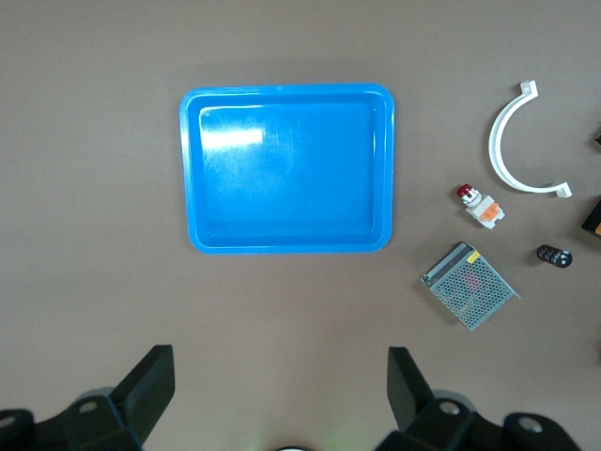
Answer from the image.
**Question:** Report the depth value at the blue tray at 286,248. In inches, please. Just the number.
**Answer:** 23.9

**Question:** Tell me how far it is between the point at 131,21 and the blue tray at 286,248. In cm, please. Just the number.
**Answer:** 43.5

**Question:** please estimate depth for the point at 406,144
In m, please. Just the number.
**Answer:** 0.598

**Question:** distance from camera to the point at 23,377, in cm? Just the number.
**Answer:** 68.2

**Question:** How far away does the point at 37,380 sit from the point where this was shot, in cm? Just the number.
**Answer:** 68.3

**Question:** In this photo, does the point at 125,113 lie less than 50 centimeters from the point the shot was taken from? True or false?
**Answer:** False

